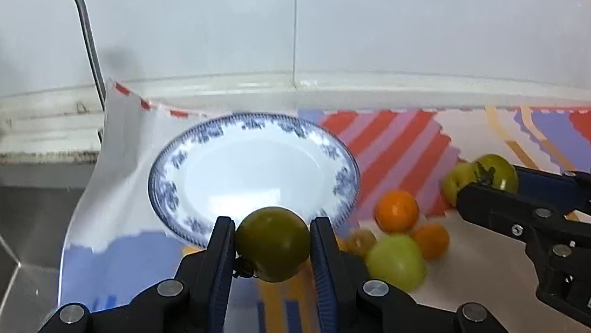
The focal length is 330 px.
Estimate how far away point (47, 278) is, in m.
0.26
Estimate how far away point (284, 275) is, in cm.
11.5
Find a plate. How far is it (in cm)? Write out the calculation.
Pixel: (190, 172)
Opposite edges: (148, 190), (354, 159)
Span in pixels = √((354 − 148)² + (190 − 159)²) = 208 px
True span ≈ 22.0 cm
Distance = focal length × true span / span in pixels = 330 × 22.0 / 208 = 34.9 cm
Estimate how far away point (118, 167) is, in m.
0.34
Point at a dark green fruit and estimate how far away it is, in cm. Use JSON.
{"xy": [272, 242], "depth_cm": 11.2}
